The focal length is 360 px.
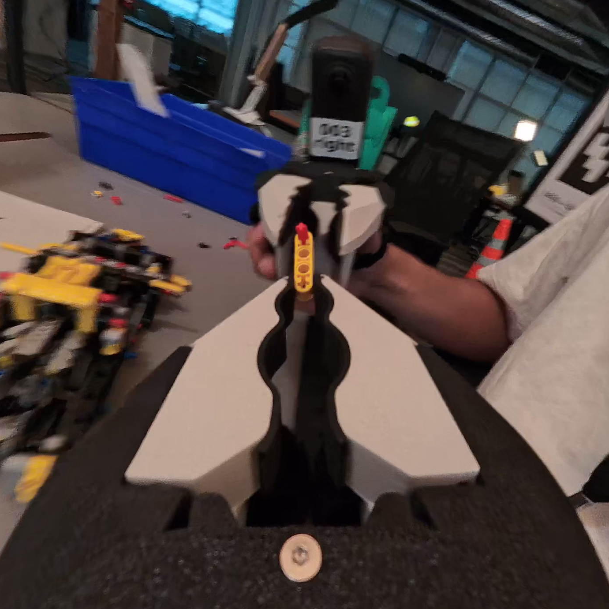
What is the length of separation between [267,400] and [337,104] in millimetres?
250

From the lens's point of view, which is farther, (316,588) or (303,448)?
(303,448)

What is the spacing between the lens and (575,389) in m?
0.261

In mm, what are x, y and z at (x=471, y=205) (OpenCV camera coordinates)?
(545, -321, 1158)

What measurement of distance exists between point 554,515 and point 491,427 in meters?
0.018

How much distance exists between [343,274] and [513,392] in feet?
0.633

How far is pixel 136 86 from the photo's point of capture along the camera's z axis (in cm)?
46.0

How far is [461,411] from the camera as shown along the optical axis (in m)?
0.076

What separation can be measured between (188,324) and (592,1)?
6.011 metres

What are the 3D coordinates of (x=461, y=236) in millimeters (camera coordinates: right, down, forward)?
(1942, -833, 4400)

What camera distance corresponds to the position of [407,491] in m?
0.062

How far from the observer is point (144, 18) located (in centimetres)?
496.8

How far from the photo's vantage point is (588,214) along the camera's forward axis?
0.365m

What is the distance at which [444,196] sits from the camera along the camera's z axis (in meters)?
1.229

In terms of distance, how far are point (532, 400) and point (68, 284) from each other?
13.28 inches

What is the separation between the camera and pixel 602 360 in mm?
256

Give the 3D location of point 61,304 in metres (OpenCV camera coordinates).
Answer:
(-0.140, 0.001, 0.207)

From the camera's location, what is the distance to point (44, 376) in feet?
0.611

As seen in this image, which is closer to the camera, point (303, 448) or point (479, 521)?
point (479, 521)

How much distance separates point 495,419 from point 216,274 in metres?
0.357
